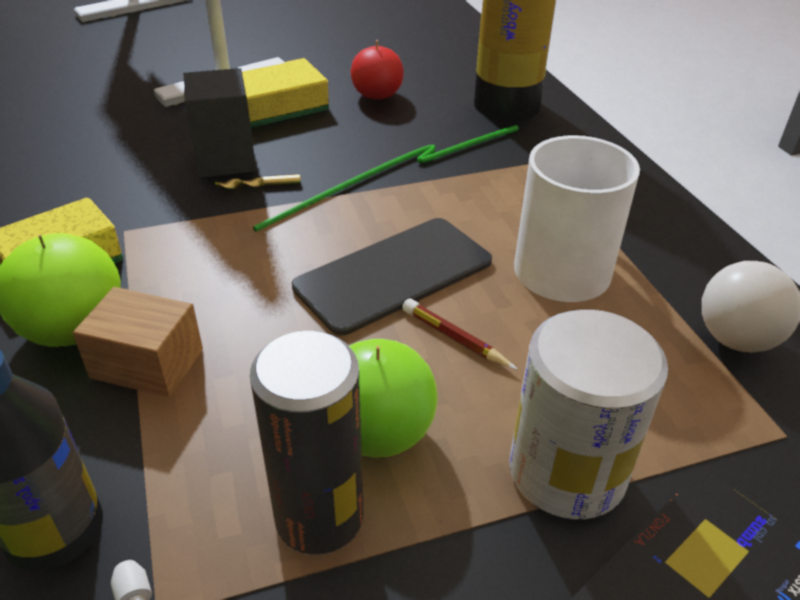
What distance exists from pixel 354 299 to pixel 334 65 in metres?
0.46

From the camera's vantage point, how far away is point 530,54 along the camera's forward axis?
787 millimetres

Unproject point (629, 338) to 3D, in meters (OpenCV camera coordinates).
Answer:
(0.127, 0.021, 0.415)

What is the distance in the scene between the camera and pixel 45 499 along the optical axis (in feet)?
1.29

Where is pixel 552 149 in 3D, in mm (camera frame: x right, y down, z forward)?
(121, -119, 597)

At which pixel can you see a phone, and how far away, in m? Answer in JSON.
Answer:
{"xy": [389, 275], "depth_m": 0.614}

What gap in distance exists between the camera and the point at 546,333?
0.42m

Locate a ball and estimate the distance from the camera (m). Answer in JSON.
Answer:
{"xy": [751, 306], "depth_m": 0.523}

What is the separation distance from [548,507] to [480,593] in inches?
2.61

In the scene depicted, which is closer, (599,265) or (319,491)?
(319,491)

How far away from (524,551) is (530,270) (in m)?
0.24

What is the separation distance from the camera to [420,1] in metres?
1.11

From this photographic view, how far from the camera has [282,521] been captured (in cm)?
41.9

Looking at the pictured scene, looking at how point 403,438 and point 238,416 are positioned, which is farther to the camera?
point 238,416

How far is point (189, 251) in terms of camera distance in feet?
2.13

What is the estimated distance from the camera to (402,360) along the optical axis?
45.9 cm

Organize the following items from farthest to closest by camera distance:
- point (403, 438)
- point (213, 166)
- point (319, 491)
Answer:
point (213, 166) → point (403, 438) → point (319, 491)

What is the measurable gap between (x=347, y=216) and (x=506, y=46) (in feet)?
0.86

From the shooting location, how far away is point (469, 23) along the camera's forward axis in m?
1.05
